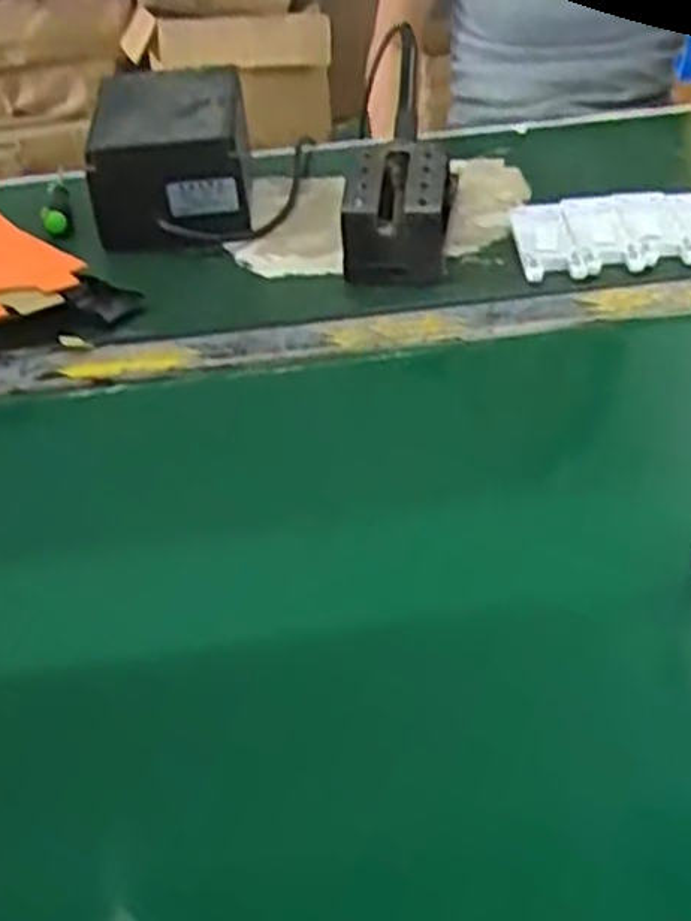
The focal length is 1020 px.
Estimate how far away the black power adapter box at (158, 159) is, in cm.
79.7
